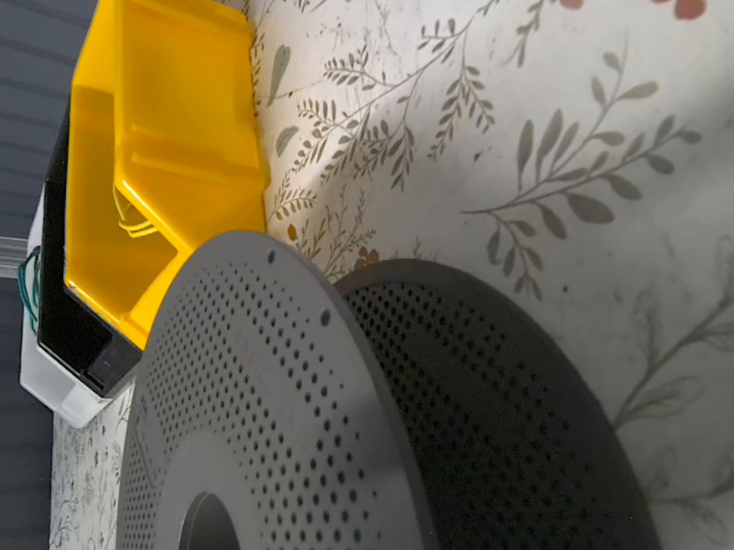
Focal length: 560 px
Input: depth from camera for the spot at pixel column 352, row 170
(in millimeters) Roughly is fine.
Output: The spot at pixel column 352, row 170 has a depth from the camera of 235 millimeters.
Input: In this image, is the spot at pixel column 608, row 231 over 100 millimeters away from the camera? (yes/no)
Output: Yes
Input: Okay, the spot at pixel column 315, row 252 versus the spot at pixel column 672, row 223: which one's closer to the camera?
Output: Out of the spot at pixel column 315, row 252 and the spot at pixel column 672, row 223, closest to the camera is the spot at pixel column 672, row 223.
Input: Could you check if the spot at pixel column 28, row 520 is closer to the camera than 2000 millimeters? (yes/no)
Output: Yes
Input: How far away from the viewer does the spot at pixel column 124, row 415 sit (millimeters)? Roughly is fine.
Output: From where the picture was taken, the spot at pixel column 124, row 415 is about 495 millimeters away.
Input: What's the depth of the spot at pixel column 278, row 414 in this frame (millimeters)? Roughly is fine.
Output: Along the camera's viewing axis, the spot at pixel column 278, row 414 is 128 millimeters out.
